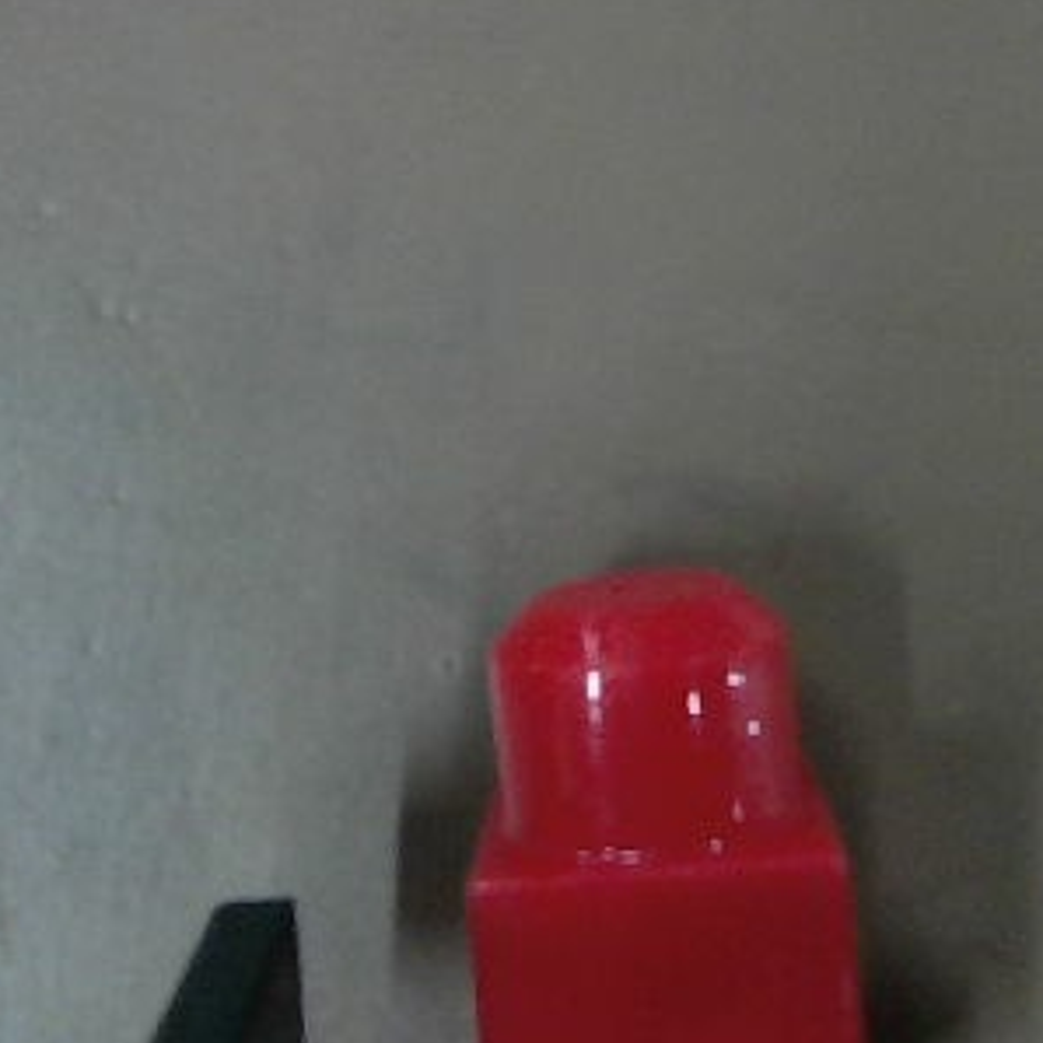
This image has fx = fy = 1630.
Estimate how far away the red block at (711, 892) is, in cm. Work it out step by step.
Actual size ≈ 3.1 cm
Opposite edges: (469, 907), (850, 885)
Size in pixels = √((850 − 469)² + (907 − 885)²) = 382 px
Depth = focal length × actual size ÷ size in pixels = 1630 × 3.1 ÷ 382 = 13.2 cm
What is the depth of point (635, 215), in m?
0.159
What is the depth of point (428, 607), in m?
0.162
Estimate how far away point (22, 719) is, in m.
0.164
